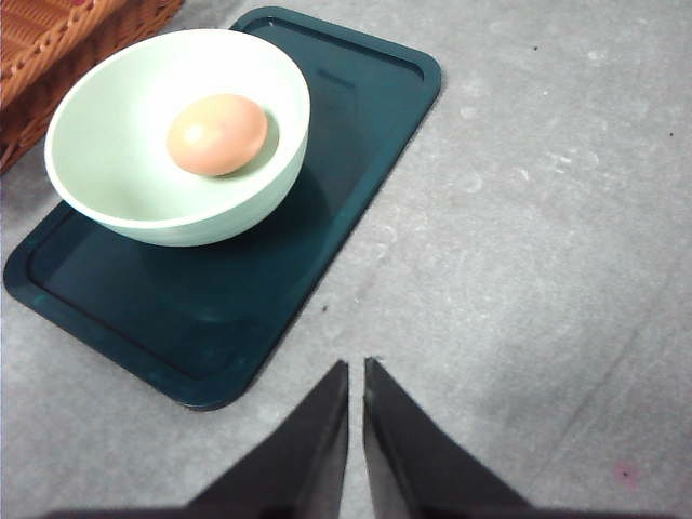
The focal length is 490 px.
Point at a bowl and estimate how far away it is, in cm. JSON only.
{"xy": [111, 168], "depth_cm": 27.1}
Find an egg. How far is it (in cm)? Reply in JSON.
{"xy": [217, 134], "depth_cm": 26.9}
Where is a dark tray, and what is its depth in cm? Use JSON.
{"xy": [190, 319], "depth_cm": 25.9}
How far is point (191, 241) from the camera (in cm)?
23.4
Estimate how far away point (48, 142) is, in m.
0.240
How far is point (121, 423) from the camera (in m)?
0.240
